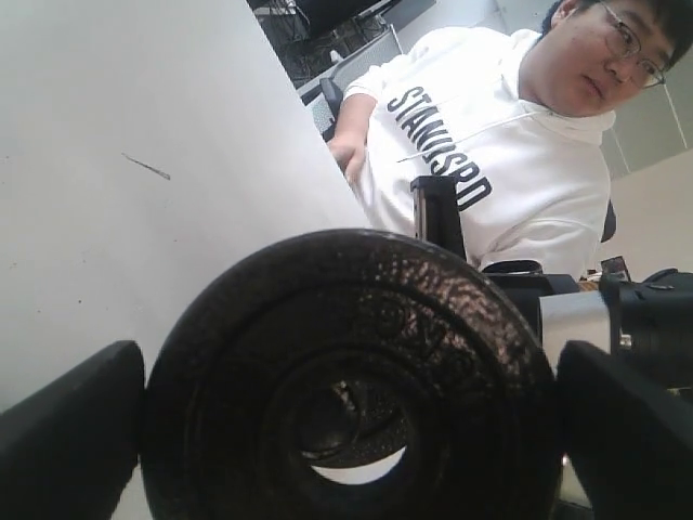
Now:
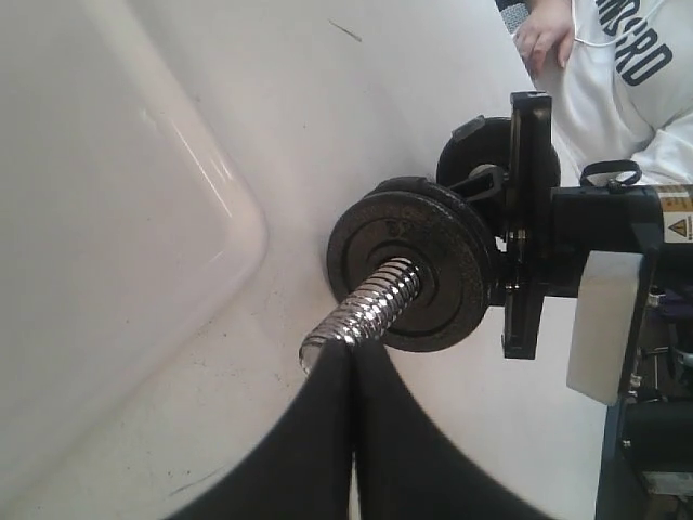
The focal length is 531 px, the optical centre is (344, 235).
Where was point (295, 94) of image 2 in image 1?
[66, 252]
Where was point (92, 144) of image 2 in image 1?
out of view
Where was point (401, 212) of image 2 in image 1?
hidden
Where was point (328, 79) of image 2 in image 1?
[121, 227]
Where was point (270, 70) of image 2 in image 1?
[24, 222]
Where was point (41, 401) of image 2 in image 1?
out of view
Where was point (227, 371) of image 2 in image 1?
out of view
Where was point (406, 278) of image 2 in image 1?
out of view
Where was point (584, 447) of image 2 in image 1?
out of view
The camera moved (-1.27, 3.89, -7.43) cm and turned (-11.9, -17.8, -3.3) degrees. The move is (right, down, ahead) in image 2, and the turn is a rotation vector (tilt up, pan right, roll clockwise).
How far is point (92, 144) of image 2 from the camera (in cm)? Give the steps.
Same point in image 1: out of view, so can't triangulate
Depth by eye ~ 23.0 cm
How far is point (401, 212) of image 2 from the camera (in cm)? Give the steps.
Same point in image 1: hidden, so can't triangulate
Depth by eye ~ 26.1 cm
